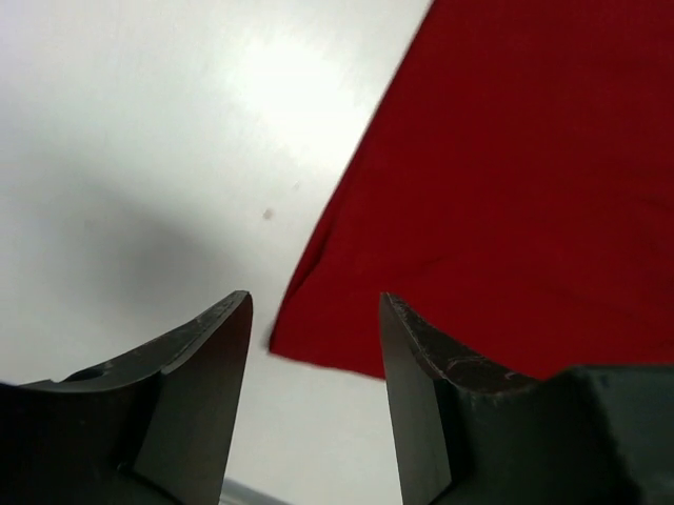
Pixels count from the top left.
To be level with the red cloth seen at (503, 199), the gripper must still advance 17.5 centimeters.
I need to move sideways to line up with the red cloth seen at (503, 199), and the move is 15.1 centimeters to the right.
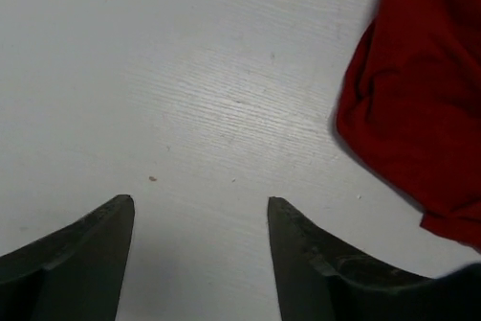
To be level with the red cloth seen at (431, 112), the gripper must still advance 16.2 centimeters.
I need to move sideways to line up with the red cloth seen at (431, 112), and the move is 19.7 centimeters to the right.
